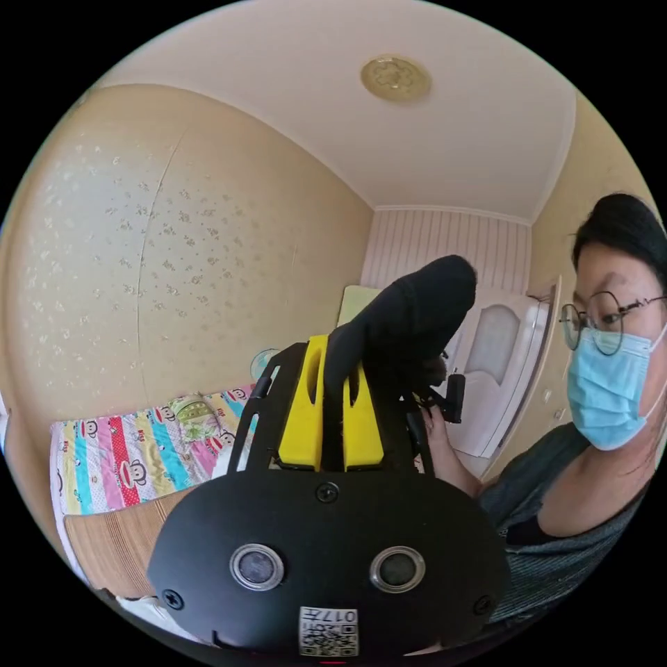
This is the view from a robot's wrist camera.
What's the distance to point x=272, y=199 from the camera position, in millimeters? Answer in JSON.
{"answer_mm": 1492}

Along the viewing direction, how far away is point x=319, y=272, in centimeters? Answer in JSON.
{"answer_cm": 231.3}

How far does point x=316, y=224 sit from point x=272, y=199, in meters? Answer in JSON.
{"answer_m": 0.635}

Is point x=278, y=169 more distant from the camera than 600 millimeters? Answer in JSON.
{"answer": true}

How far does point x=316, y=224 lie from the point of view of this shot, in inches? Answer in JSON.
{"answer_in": 79.0}

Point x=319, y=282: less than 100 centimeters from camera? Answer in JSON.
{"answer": false}

